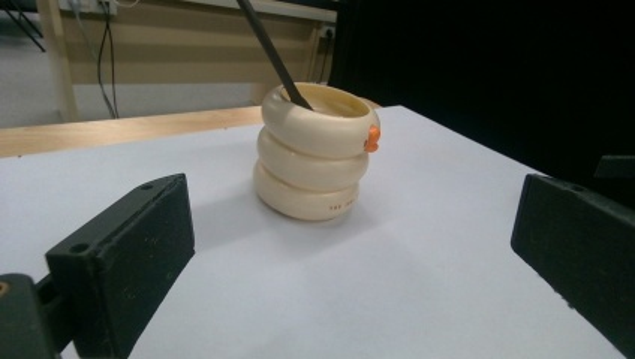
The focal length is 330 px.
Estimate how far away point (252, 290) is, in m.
0.220
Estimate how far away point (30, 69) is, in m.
2.072
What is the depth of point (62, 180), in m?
0.272
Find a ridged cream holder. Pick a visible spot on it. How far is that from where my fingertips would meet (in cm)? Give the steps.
Where the fingertips would meet: pixel (344, 201), depth ≈ 11.4 cm
Ridged cream holder: pixel (316, 144), depth ≈ 24.8 cm
Ahead = object depth − fingertip depth = 24.8 − 11.4 = 13.4 cm
Right of the fingertips ≈ -1.0 cm
Down from the fingertips ≈ -3.4 cm
Total distance = √(ahead² + right² + down²) = √(13.4² + (-1.0)² + (-3.4)²) = 13.9 cm
